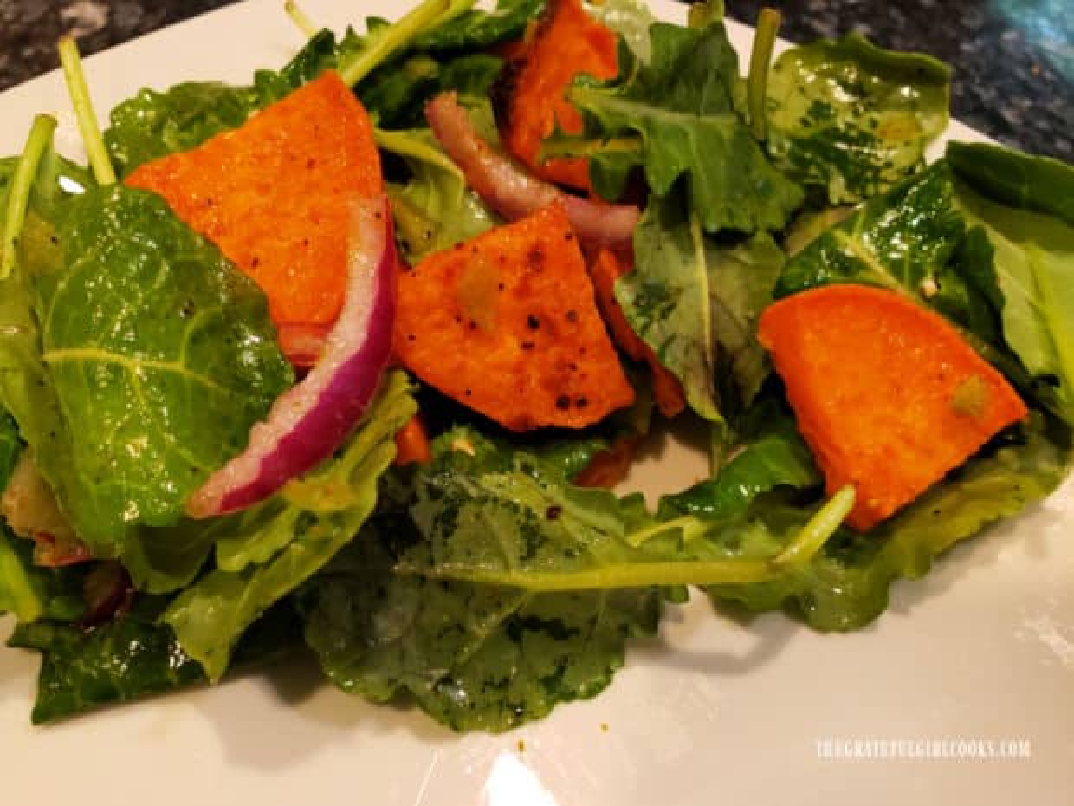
<question>Find the distance between the kale leaf at (142,363) and the camera. Report lengths in inches.</question>
<answer>8.9</answer>
<question>What's the distance to the sliced red onion at (326,383) from the camera position? Report lengths in inches.</question>
<answer>9.0</answer>
<question>Distance, the kale leaf at (142,363) to the green leafy vegetable at (508,585)? Report lengths in inches.</question>
<answer>2.5</answer>
